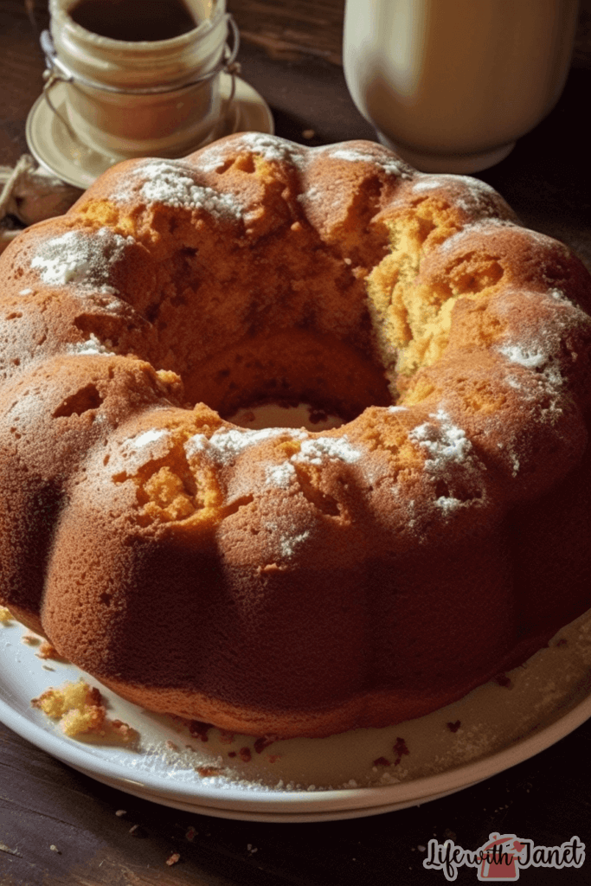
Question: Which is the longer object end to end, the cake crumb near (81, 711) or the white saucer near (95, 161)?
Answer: The white saucer.

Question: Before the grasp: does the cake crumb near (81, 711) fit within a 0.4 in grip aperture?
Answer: No.

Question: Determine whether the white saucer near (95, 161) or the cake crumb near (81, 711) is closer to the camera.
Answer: The cake crumb.

